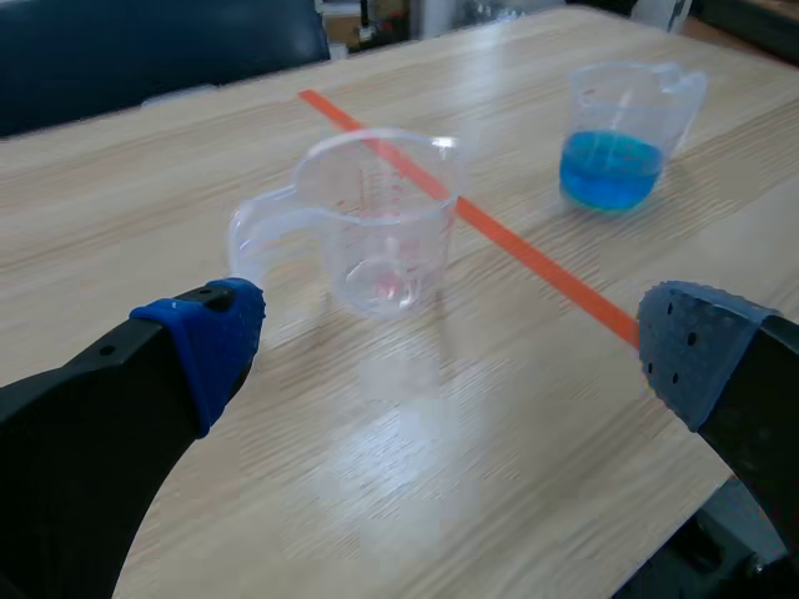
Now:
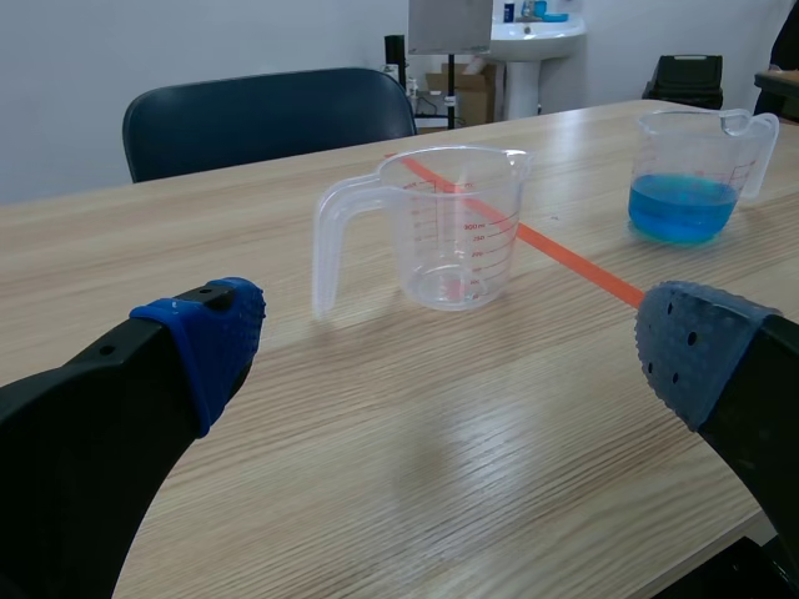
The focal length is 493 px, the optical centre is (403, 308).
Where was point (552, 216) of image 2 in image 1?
[482, 178]
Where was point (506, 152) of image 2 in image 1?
[436, 143]
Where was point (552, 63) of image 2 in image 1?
out of view
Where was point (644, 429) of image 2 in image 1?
[581, 448]
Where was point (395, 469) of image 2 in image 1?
[349, 525]
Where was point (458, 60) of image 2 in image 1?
out of view
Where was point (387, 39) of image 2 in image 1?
out of view
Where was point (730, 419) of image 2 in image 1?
on the gripper
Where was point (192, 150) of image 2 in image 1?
[58, 87]
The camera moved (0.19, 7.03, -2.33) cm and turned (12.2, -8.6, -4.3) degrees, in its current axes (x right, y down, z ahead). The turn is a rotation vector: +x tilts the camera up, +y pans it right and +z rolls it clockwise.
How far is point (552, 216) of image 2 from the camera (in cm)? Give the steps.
Same point in image 1: (482, 178)
Lens distortion: small
Without the rotation = (482, 178) rotated by (-12.2, 8.6, 4.3) degrees = (563, 292)
Disparity in y = 292 - 216 = 76 px
Pixels from centre = 292 - 308 = -16 px
Depth = (focal length * move down - pixels from centre * move ahead) / disparity = (493 * 7.03 - (-16) * (-2.33)) / 76 = (3465.79 - 37.28) / 76 = 3428.51 / 76 = 45.1 cm
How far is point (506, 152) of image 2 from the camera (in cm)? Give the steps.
Same point in image 1: (436, 143)
Lens distortion: small
Without the rotation = (436, 143) rotated by (-12.2, 8.6, 4.3) degrees = (517, 257)
Disparity in y = 257 - 152 = 105 px
Pixels from centre = 257 - 308 = -51 px
Depth = (focal length * move down - pixels from centre * move ahead) / disparity = (493 * 7.03 - (-51) * (-2.33)) / 105 = (3465.79 - 118.83) / 105 = 3346.96 / 105 = 31.9 cm
